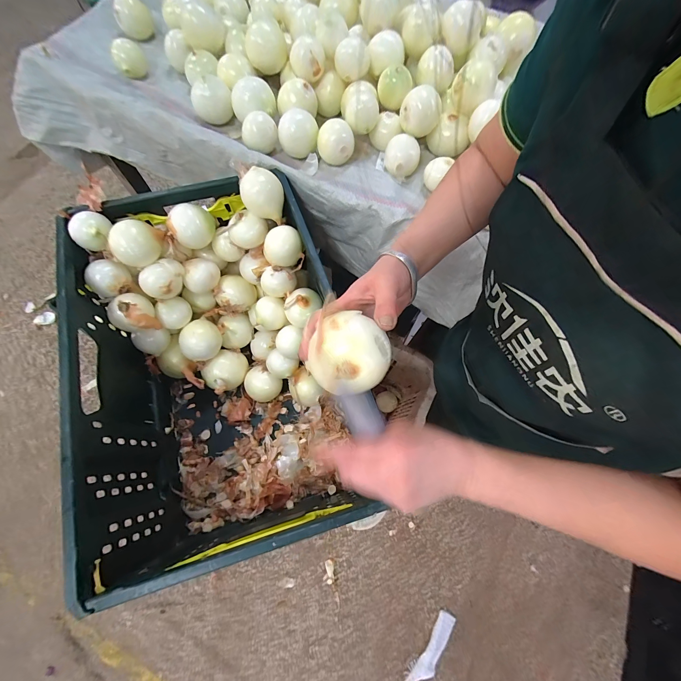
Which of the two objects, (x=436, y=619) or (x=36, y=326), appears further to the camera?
(x=36, y=326)

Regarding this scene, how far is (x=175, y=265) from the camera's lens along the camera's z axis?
0.542 metres

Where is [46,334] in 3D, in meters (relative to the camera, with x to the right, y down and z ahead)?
(-1.309, -0.026, 1.295)

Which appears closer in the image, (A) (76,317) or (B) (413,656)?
(A) (76,317)

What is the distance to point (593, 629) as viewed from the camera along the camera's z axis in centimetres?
100.2

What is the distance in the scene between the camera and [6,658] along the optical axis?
976 mm

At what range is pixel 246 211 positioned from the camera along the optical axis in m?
0.539

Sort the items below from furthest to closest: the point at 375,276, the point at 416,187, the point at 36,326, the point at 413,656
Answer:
the point at 36,326 → the point at 413,656 → the point at 416,187 → the point at 375,276

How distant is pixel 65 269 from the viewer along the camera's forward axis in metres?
0.455

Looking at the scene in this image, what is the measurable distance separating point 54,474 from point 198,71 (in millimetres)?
1476

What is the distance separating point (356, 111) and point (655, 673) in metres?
1.766

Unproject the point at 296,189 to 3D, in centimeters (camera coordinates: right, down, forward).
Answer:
(-8.5, -29.2, 56.0)

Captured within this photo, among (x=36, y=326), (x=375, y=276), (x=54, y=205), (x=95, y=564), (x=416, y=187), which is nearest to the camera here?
(x=375, y=276)

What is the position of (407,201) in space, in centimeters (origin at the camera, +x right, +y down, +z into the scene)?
(12.6, -26.2, 54.8)

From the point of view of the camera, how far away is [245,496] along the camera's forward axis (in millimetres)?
595

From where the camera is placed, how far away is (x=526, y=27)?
582 mm

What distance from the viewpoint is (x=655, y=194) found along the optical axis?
0.177 m

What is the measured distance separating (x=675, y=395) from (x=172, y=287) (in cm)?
64.9

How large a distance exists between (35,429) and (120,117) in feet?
4.097

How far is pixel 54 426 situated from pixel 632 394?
5.713 feet

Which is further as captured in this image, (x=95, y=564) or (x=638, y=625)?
(x=638, y=625)

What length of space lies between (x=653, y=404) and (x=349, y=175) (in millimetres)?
564

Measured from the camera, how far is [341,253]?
26.30 inches
